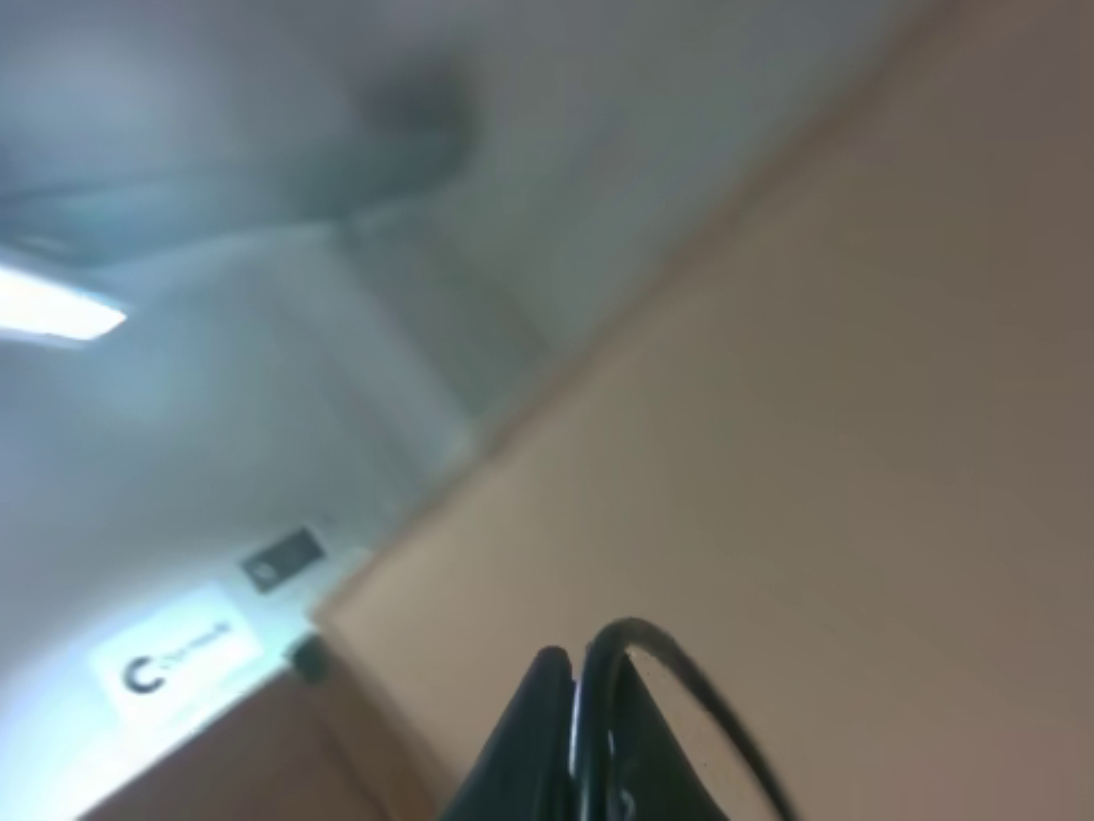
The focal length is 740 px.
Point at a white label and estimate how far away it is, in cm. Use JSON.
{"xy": [160, 664], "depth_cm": 140.0}
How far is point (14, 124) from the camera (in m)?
1.373
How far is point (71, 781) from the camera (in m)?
1.254
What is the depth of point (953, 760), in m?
0.545
